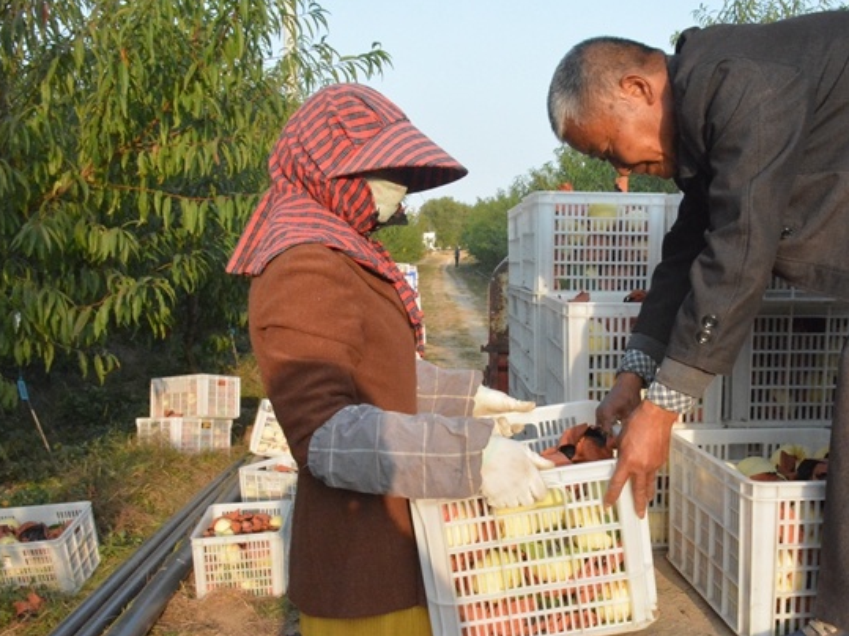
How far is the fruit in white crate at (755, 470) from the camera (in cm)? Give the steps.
Edges: (735, 467), (777, 470)
Physical span ≈ 11.3 cm
Span in pixels = sqrt((777 - 735)^2 + (470 - 467)^2) = 42 px
Focal length ≈ 890 px
Depth = focal length * physical span / span in pixels = 890 * 11.3 / 42 = 239.5 cm
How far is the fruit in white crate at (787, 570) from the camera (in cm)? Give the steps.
Edges: (789, 549), (789, 592)
Physical span ≈ 10.2 cm
Span in pixels = 592 - 549 = 43 px
Depth = focal length * physical span / span in pixels = 890 * 10.2 / 43 = 211.1 cm
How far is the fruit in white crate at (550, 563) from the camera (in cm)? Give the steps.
Edges: (527, 566), (581, 566)
Physical span ≈ 12.2 cm
Span in pixels = 581 - 527 = 54 px
Depth = focal length * physical span / span in pixels = 890 * 12.2 / 54 = 201.1 cm
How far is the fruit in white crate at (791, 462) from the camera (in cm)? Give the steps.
Edges: (799, 445), (782, 478)
Physical span ≈ 9.9 cm
Span in pixels = sqrt((799 - 782)^2 + (478 - 445)^2) = 37 px
Depth = focal length * physical span / span in pixels = 890 * 9.9 / 37 = 238.1 cm
